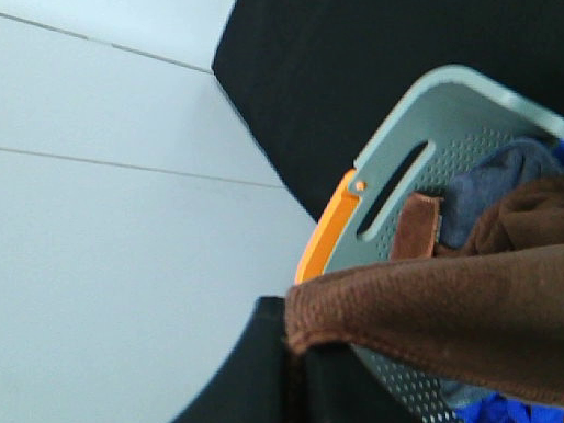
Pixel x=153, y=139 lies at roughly 31.0 inches from the camera.
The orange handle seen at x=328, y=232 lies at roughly 19.2 inches from the camera.
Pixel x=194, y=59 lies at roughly 41.6 inches from the camera.
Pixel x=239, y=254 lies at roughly 26.3 inches from the camera.
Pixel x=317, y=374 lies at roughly 3.4 inches from the camera.
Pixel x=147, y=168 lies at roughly 28.5 inches from the camera.
